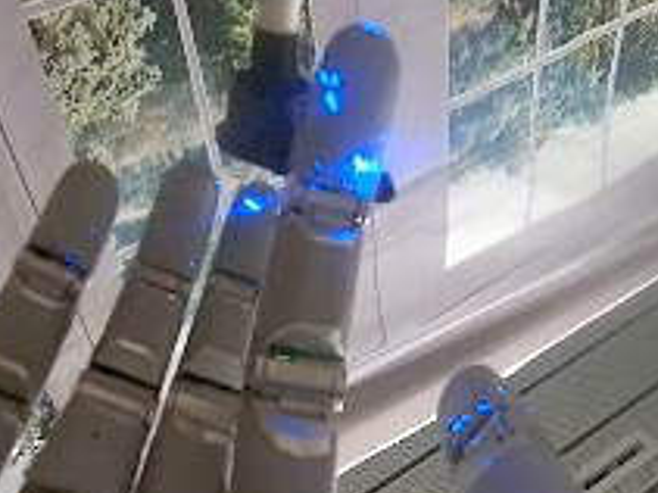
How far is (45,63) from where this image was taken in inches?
20.76

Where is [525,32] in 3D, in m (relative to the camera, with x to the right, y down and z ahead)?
(0.201, -0.197, 0.791)

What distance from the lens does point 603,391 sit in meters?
1.811

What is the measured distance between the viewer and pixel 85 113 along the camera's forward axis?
0.557 m

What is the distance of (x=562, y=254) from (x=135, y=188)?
62.6cm

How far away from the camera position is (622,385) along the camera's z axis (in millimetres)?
1825

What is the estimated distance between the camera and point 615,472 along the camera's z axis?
1.622 metres

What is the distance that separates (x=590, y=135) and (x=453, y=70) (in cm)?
26.2

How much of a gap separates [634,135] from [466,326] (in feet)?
1.024

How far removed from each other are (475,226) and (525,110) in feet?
0.421

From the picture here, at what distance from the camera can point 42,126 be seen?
0.541 meters

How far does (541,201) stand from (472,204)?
0.401 ft

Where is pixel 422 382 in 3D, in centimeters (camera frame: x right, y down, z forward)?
(12.0, 16.5, 89.7)

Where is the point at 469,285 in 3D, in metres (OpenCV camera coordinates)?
(0.177, 0.051, 0.909)

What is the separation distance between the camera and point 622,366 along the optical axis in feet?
6.154

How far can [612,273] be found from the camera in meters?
1.071

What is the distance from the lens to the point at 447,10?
0.720 m
